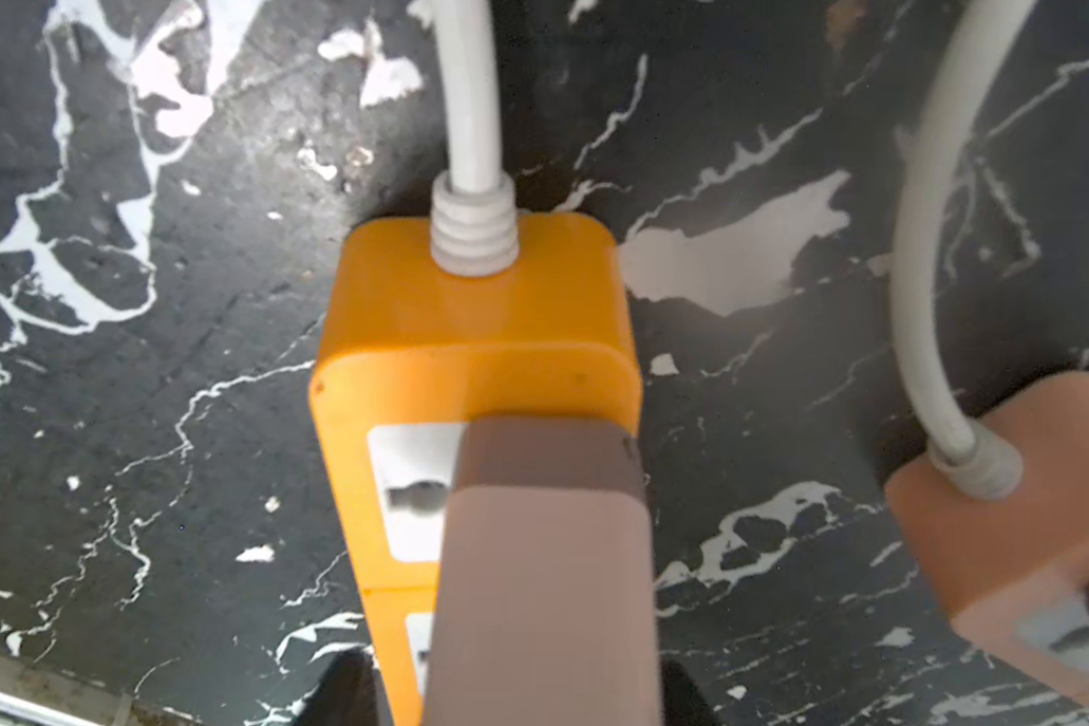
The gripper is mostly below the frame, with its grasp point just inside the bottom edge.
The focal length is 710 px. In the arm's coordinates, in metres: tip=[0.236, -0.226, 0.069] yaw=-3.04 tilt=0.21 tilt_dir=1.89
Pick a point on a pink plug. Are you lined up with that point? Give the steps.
Pink plug: at (544, 666)
Going straight down, the gripper lands at: (514, 701)
Offset right in the image ~ 0.002 m
Offset up in the image ~ 0.022 m
Image right, in the arm's axes = (cos(yaw), sin(yaw)) = (cos(-3.04), sin(-3.04)) = (-0.995, -0.101)
Image up, in the arm's axes = (-sin(yaw), cos(yaw)) = (0.101, -0.995)
Move = offset right * image right + offset up * image up = 0.002 * (-0.995, -0.101) + 0.022 * (0.101, -0.995) = (0.000, -0.022) m
Target = tip + move = (0.236, -0.226) + (0.000, -0.022) = (0.236, -0.248) m
Distance to move = sqrt(0.000**2 + (-0.022)**2) = 0.022 m
Lined up (within 0.02 m)? 0.022 >= 0.02, so no
